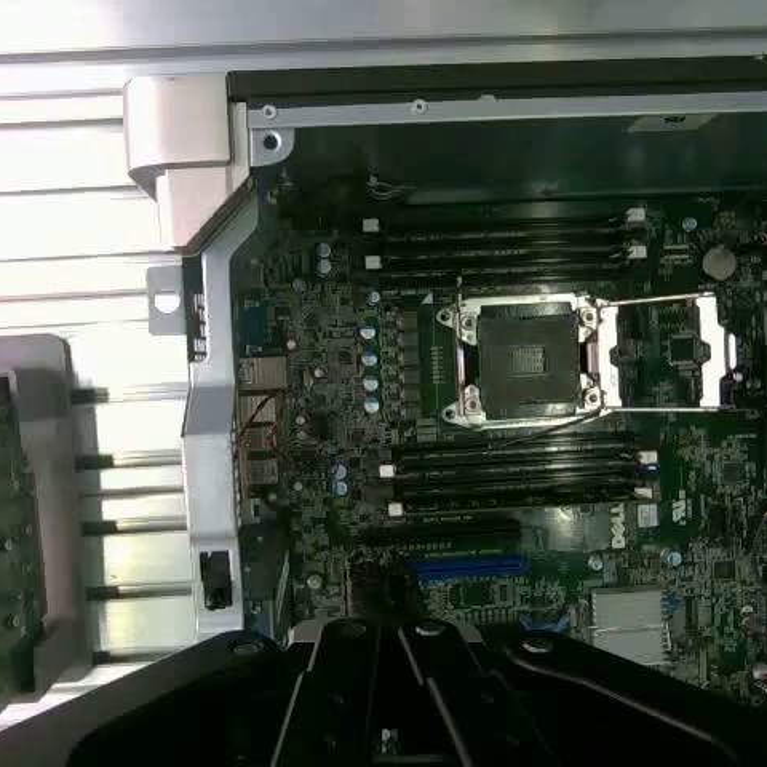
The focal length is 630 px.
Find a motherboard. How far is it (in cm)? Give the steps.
Location: (500, 403)
Endpoints: (499, 206), (501, 626)
Span in pixels = sqrt((501 - 499)^2 + (626 - 206)^2) = 420 px
Physical span ≈ 24.3 cm
Distance = focal length * physical span / span in pixels = 630 * 24.3 / 420 = 36.5 cm
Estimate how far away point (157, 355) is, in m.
0.37
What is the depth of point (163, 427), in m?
0.38
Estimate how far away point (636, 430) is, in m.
0.36
